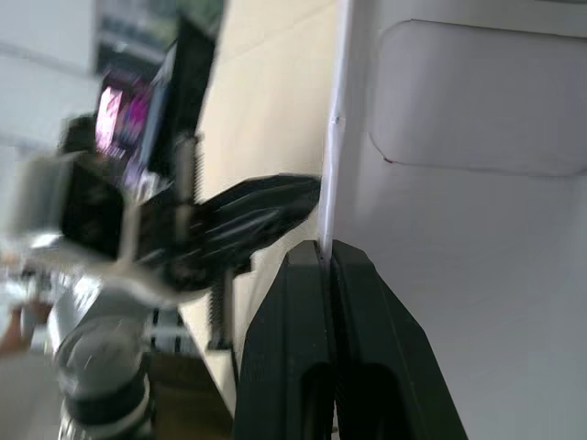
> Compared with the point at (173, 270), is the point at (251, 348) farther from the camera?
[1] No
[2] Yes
[1] No
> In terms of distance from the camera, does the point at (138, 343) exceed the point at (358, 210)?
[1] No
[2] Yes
[2] Yes
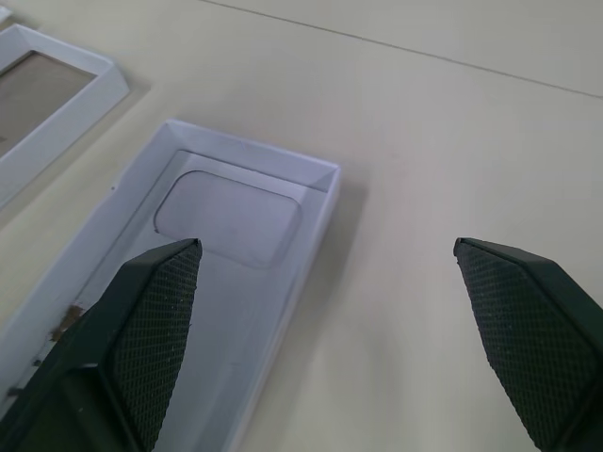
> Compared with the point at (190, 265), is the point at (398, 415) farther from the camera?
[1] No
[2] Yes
[2] Yes
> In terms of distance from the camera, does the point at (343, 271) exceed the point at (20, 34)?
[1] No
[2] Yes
[1] No
